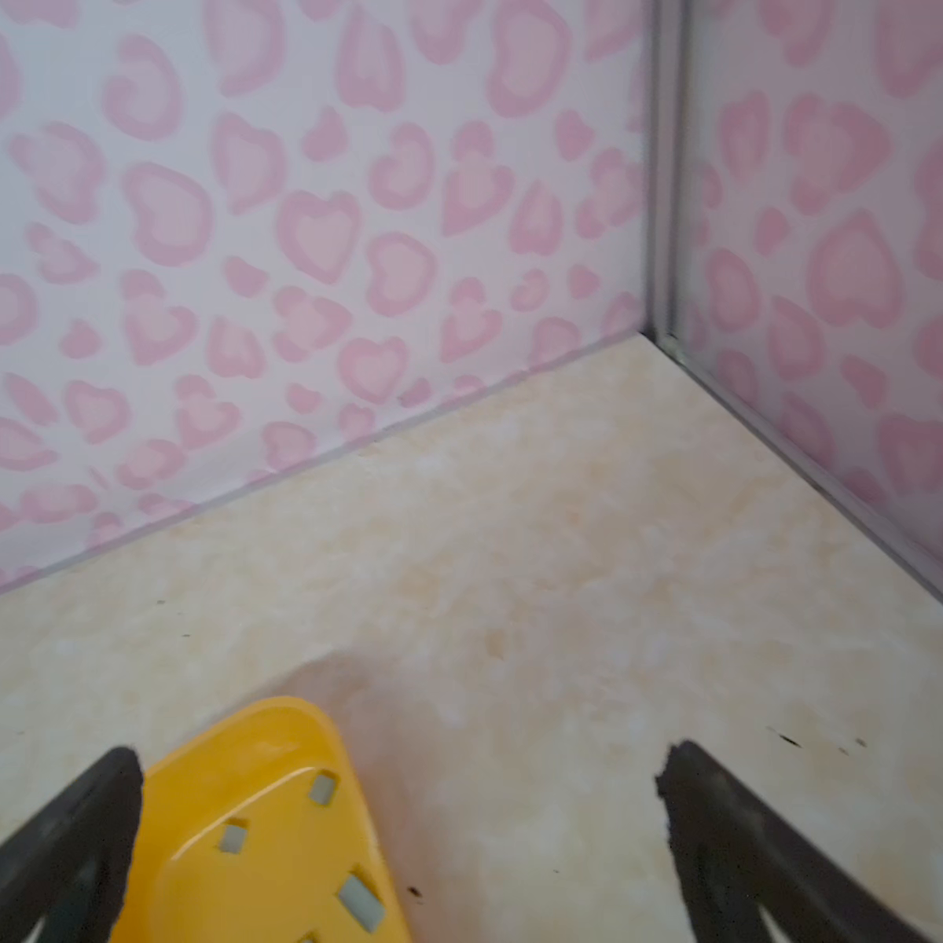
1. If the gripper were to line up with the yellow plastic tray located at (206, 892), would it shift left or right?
left
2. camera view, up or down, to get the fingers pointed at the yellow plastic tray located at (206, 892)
down
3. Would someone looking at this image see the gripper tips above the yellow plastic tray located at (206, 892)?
yes
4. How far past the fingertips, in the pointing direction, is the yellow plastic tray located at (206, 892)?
approx. 11.3 cm
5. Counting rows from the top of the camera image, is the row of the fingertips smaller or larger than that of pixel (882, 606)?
larger
